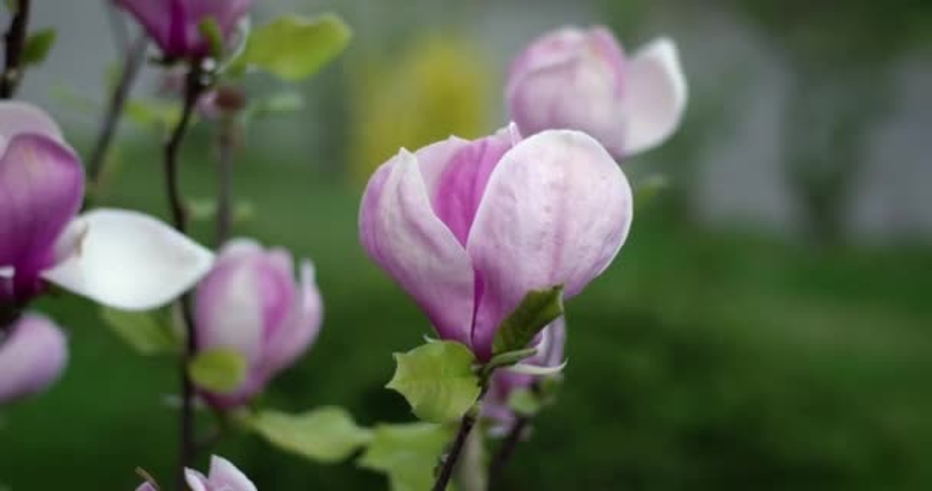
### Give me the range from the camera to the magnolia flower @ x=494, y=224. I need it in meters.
0.659 m

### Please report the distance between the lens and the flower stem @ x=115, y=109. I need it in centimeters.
95.6 cm

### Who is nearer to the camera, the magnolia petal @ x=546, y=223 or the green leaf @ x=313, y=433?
The magnolia petal

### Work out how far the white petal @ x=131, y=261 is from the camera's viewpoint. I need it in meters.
0.725 m

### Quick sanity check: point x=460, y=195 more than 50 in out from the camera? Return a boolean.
False

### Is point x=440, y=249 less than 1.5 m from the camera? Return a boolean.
True

